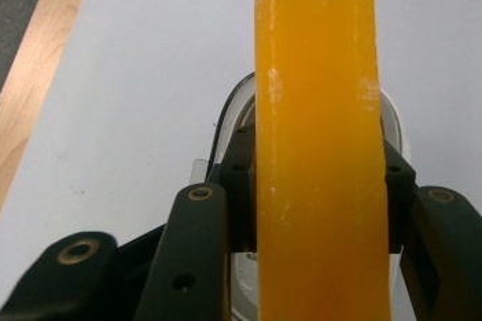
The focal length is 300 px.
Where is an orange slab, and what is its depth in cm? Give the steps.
Pixel: (322, 170)
Edges: (256, 158), (383, 154)
Span in pixels = √((383 − 256)² + (158 − 154)²) = 127 px
Physical span ≈ 3.3 cm
Distance from the camera = focal length × physical span / span in pixels = 300 × 3.3 / 127 = 7.8 cm
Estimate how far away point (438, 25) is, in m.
0.189
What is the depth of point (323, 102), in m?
0.076
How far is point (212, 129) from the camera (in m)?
0.198
